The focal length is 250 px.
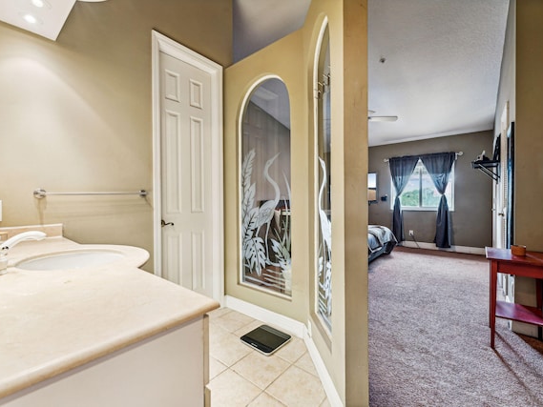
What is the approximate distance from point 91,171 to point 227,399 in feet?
5.57

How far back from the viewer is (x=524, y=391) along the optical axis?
5.01ft

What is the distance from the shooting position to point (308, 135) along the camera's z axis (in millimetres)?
1950

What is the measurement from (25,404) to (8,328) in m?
0.21

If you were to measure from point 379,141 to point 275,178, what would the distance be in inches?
204

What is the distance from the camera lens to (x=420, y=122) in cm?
509

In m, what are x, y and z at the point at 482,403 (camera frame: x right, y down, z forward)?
(1.18, 1.12, 1.44)

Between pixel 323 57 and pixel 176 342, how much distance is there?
183cm

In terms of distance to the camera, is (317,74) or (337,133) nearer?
(337,133)

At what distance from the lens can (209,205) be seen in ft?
8.33

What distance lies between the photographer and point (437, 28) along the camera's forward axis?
8.41ft

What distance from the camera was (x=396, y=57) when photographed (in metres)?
3.02

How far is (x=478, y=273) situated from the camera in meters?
3.97

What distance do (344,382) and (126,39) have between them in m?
2.65

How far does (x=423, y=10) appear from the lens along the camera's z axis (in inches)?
93.0

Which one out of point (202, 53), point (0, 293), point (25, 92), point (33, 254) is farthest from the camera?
point (202, 53)

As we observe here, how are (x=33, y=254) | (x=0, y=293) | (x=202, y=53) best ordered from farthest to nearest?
(x=202, y=53), (x=33, y=254), (x=0, y=293)

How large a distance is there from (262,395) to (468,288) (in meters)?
3.15

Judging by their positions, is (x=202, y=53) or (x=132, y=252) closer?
(x=132, y=252)

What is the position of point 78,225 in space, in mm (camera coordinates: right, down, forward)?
(-1292, 147, 1664)

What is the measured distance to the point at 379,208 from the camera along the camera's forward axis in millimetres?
6727

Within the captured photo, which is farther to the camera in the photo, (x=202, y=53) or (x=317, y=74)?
(x=202, y=53)

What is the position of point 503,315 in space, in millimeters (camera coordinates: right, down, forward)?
(1716, 828, 1909)
